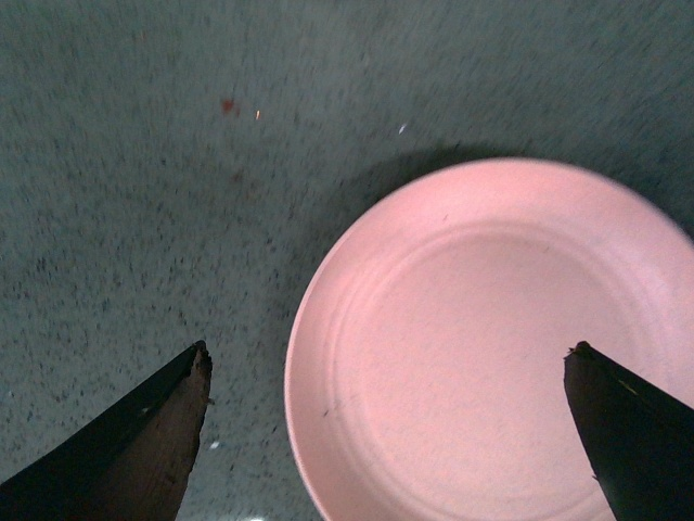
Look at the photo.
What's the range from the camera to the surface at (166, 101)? 25.6 centimeters
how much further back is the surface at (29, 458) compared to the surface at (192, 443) 15.1 centimeters
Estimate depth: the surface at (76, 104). 25.8 centimeters
